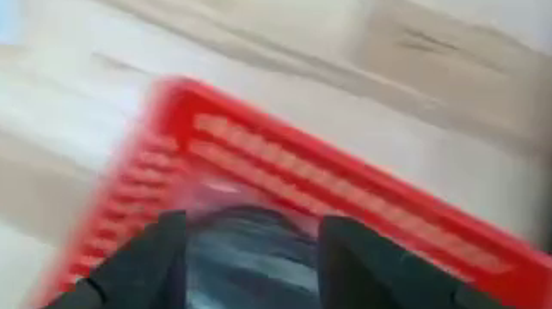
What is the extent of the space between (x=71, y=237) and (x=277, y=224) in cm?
8.7

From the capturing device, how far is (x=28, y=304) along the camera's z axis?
0.22 m

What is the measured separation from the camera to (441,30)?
11.09 inches

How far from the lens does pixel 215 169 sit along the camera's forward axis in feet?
0.75

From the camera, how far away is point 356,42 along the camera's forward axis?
0.896 feet

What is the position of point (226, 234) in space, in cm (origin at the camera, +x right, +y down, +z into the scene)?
(-2.1, 3.3, 22.8)

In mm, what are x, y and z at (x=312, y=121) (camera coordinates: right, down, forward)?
(16, -15, 260)

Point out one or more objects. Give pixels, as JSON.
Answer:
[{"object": "clear shiny packet", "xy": [241, 289]}]

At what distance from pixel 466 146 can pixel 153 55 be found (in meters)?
0.15

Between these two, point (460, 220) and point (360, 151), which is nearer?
point (460, 220)

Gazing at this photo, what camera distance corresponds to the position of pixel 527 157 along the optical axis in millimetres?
271

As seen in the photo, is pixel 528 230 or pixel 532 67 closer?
pixel 528 230

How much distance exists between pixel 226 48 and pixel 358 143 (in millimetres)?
75

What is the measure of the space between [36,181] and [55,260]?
36 millimetres

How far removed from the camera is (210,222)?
230mm

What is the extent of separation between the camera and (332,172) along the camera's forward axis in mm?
203

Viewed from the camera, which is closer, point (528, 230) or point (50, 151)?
point (50, 151)

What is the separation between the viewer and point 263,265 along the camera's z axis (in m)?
0.23
